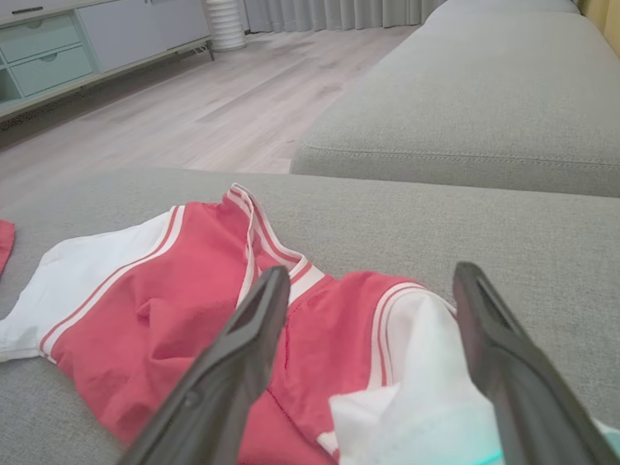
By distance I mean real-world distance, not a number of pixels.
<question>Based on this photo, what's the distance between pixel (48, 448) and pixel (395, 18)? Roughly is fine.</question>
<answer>That's roughly 3828 millimeters.</answer>
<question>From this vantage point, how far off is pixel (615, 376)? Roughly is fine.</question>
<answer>Estimated at 181 millimeters.</answer>
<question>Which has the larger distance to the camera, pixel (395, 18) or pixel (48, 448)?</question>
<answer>pixel (395, 18)</answer>
